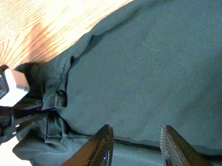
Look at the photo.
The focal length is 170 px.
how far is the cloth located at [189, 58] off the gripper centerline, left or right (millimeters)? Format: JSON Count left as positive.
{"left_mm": -59}
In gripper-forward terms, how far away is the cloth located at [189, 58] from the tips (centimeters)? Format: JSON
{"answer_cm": 10.7}
